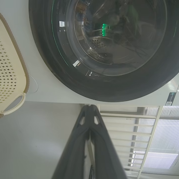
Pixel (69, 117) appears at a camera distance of 1269 mm.
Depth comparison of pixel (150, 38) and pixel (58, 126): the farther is pixel (58, 126).
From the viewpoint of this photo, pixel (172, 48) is 322 mm away.
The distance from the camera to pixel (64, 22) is 363 mm.
